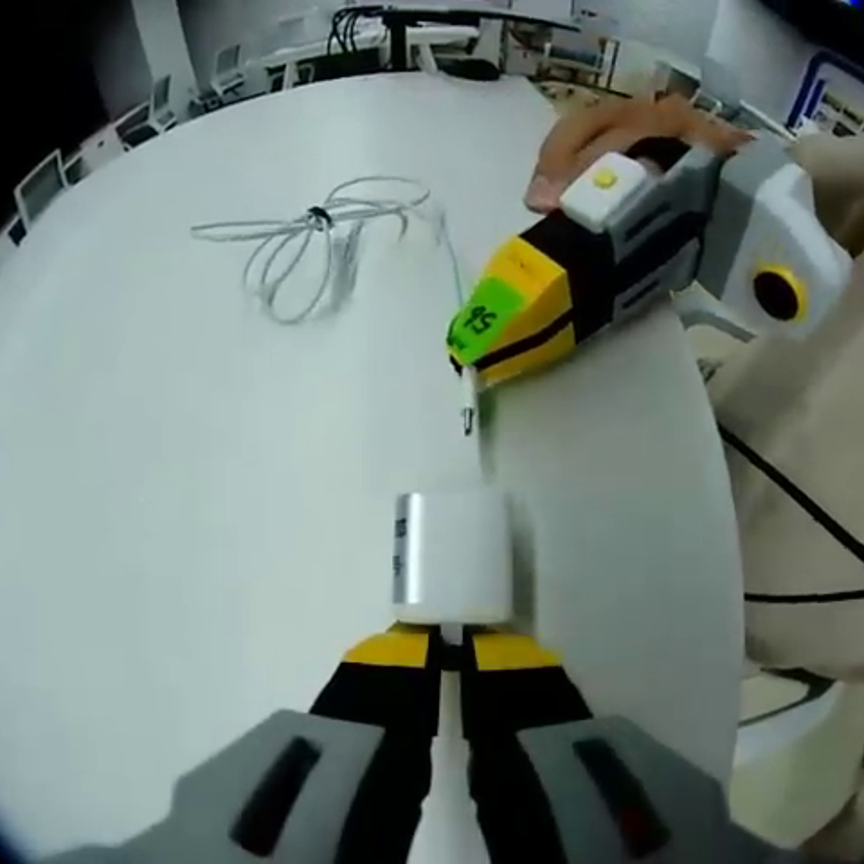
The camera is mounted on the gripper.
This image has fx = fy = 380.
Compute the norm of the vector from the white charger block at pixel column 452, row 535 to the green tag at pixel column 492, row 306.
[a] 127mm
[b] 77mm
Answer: b
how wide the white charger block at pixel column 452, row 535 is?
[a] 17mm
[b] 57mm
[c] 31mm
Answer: c
